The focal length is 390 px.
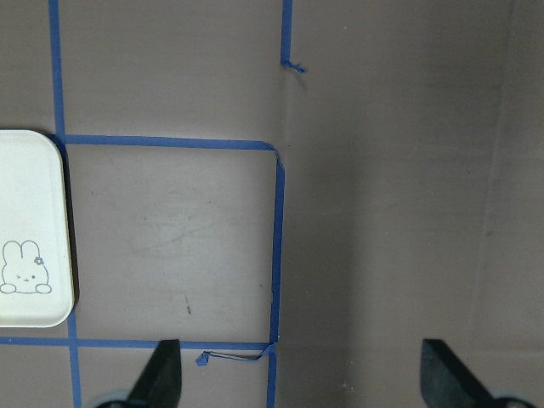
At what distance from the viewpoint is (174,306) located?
1.533 feet

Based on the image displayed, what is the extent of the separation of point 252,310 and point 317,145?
208mm

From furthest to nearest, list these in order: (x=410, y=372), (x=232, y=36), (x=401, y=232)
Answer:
1. (x=410, y=372)
2. (x=401, y=232)
3. (x=232, y=36)

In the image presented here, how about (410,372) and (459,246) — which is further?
(410,372)

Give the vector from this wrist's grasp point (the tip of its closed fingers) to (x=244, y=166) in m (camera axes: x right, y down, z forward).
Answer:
(-0.045, -0.101, 0.277)

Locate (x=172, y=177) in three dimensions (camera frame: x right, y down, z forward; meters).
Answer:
(-0.113, -0.032, 0.438)

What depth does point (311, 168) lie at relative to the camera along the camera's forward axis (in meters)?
0.439

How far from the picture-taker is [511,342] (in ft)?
1.589

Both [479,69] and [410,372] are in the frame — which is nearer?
[479,69]

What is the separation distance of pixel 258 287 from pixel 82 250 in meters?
0.208

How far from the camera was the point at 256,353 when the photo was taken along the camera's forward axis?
0.481 m

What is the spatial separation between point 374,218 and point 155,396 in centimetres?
37.2

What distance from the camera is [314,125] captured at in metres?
0.430

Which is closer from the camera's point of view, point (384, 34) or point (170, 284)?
point (384, 34)

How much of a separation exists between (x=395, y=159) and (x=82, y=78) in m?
0.349

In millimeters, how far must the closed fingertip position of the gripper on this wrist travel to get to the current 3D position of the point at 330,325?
332

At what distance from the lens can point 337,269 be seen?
462 mm

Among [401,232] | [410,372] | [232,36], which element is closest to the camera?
[232,36]

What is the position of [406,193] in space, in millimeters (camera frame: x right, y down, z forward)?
(150, -14, 446)

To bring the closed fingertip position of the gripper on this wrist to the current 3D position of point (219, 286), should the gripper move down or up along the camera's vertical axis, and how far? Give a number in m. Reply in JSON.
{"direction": "down", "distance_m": 0.038}

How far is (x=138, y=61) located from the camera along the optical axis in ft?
1.359

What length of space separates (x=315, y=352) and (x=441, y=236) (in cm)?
20.4

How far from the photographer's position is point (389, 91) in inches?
16.70

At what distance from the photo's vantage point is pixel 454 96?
16.80 inches

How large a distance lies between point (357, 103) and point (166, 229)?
0.837ft

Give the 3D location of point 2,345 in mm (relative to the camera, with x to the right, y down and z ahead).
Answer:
(-327, 169, 473)

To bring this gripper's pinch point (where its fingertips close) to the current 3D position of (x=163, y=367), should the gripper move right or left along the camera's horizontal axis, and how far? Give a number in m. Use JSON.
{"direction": "left", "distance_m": 0.047}
